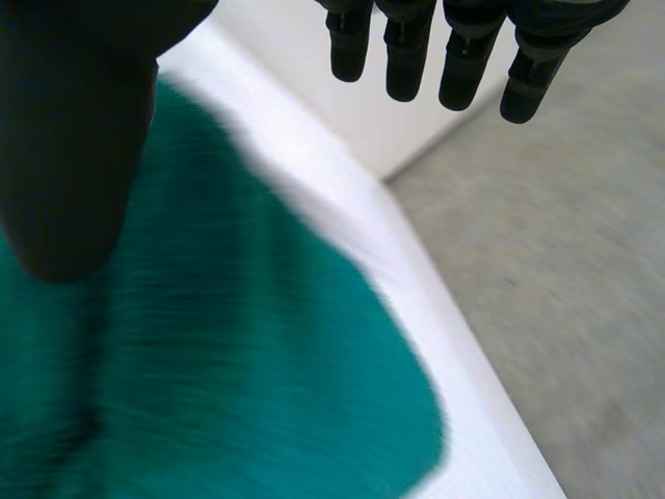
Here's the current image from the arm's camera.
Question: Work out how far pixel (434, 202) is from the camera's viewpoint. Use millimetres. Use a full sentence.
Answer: The z-distance from the camera to pixel (434, 202) is 845 millimetres.

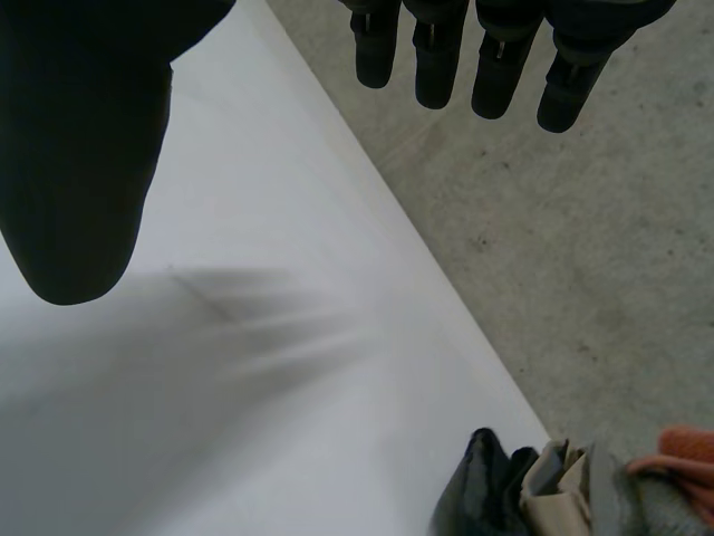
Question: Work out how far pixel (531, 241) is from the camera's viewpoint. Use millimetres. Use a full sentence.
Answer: The z-distance from the camera to pixel (531, 241) is 635 millimetres.

